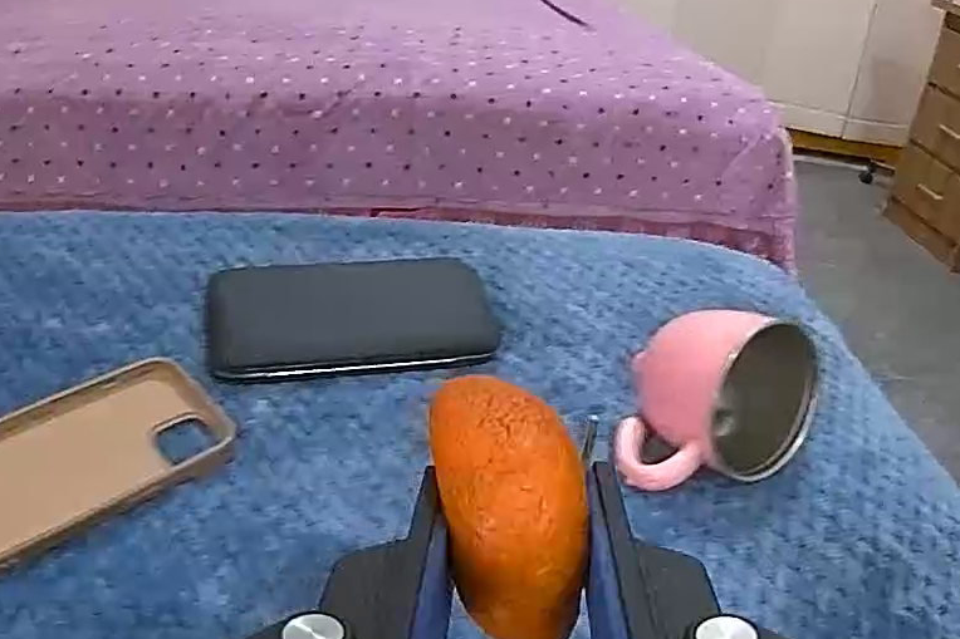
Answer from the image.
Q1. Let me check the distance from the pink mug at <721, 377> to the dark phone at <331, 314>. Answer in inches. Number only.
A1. 8.0

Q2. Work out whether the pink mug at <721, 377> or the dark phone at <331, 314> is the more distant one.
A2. dark phone

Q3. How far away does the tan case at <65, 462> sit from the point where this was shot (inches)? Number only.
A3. 11.6

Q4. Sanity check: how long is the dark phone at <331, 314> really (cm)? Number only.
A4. 15.5

